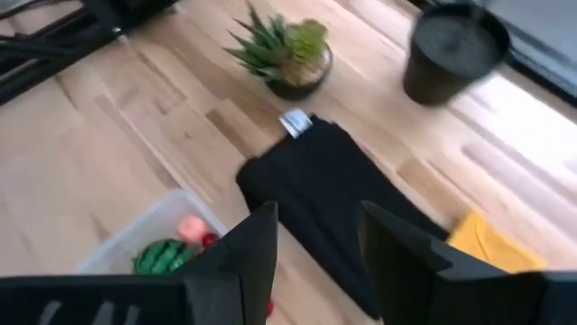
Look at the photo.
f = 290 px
From the fingertips, the distance to the succulent at <281, 54> comes to 29 centimeters.
The yellow cloth at <475, 238> is located 33 centimeters from the end effector's fingertips.
